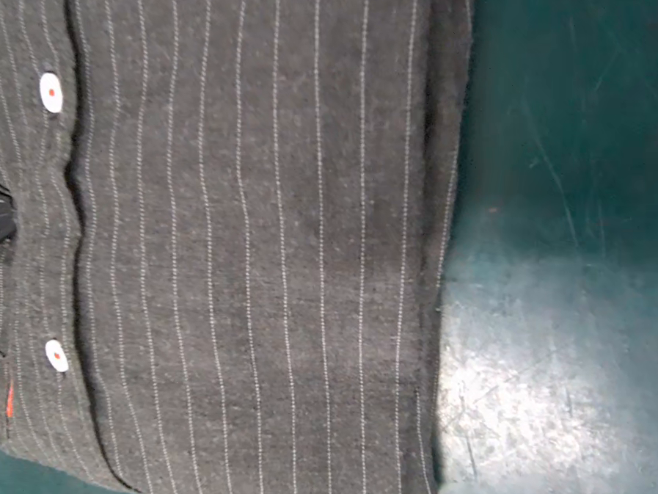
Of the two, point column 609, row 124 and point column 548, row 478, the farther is point column 548, row 478.
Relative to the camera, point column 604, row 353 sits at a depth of 15.3 centimetres.
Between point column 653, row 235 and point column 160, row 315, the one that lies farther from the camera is point column 160, row 315.
